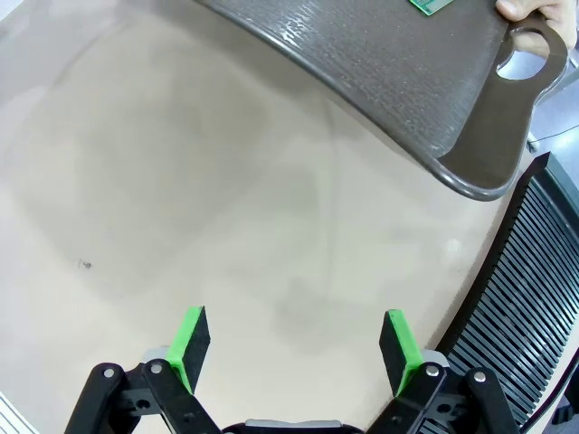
1. What is the depth value of the spot at (161, 215)? I need it in millimeters.
260 mm
2. depth from camera for the spot at (297, 364)
I need it in millimeters.
259 mm
3. Could you estimate how far the spot at (42, 39) is from the camera? I need it in millimeters.
262 mm
4. How far is the spot at (49, 50) from me, looking through this camera? I need it in millimeters.
262 mm
